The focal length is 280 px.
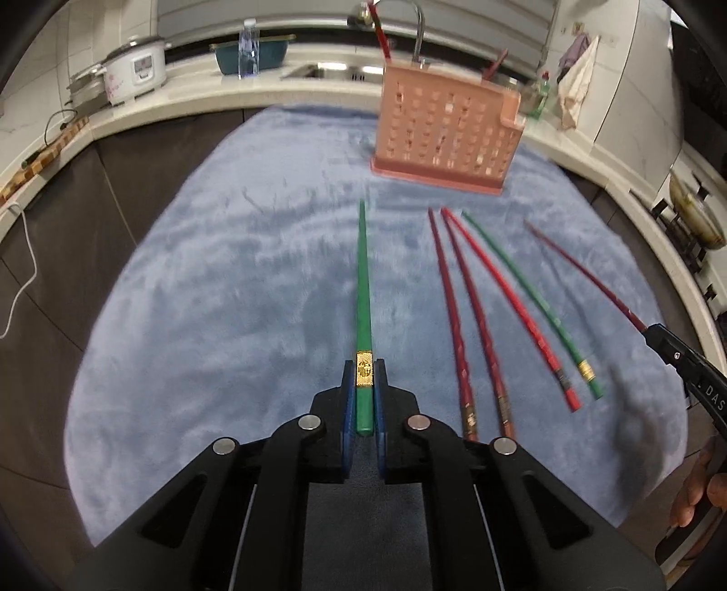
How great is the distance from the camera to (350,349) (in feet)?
0.576

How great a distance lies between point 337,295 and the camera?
0.655 feet

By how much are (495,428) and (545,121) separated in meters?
1.206

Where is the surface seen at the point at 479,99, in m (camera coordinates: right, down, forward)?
(0.129, -0.220, 0.238)

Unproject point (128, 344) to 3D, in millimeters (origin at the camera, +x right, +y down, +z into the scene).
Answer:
(-170, 35, 146)

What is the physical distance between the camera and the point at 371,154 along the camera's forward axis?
359 mm

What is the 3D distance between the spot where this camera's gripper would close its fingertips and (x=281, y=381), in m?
0.059

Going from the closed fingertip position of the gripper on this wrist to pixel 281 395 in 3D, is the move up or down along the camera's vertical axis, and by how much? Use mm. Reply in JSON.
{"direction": "down", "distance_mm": 24}

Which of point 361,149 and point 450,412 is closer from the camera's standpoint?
point 450,412

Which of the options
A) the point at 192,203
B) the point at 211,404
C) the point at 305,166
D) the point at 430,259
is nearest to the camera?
the point at 211,404

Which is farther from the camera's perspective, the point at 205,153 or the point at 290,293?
the point at 205,153

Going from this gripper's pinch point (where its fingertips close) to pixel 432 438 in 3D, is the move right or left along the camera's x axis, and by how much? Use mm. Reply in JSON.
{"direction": "right", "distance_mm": 20}

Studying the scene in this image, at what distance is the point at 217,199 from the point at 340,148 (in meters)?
0.193

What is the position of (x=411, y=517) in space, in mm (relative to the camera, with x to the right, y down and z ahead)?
(26, 123, 118)

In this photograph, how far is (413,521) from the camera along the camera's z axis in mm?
116

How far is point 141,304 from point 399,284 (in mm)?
207

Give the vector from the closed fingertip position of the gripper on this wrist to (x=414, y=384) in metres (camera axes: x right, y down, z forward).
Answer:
(0.032, 0.021, 0.037)

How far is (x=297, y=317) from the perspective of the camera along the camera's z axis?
0.184m

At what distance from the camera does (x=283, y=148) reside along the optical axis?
35.0 cm

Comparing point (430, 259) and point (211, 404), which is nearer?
point (211, 404)

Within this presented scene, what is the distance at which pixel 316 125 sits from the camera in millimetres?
425

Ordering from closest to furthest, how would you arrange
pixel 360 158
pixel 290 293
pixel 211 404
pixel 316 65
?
1. pixel 211 404
2. pixel 290 293
3. pixel 360 158
4. pixel 316 65

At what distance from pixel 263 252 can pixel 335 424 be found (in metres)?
0.168

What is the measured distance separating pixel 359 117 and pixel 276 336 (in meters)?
0.484

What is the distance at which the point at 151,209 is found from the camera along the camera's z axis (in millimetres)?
650

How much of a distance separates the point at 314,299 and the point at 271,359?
53 millimetres

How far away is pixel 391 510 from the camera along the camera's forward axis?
0.392ft
